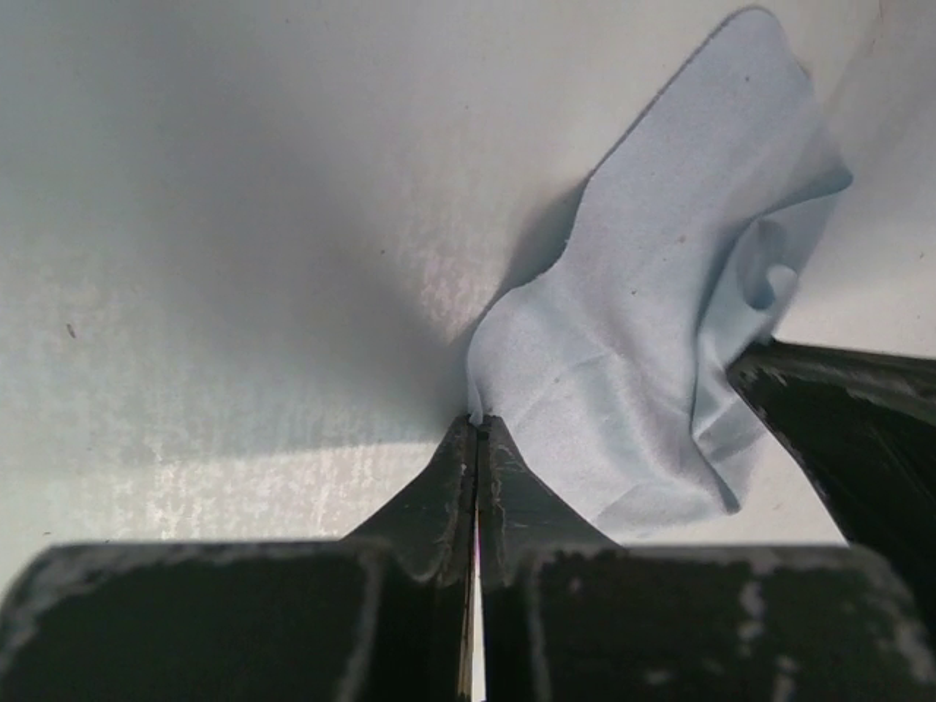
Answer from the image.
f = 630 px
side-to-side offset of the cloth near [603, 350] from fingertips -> From here, 3.1 cm right.
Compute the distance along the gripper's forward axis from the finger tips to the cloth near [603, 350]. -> Around 1.7 cm forward.
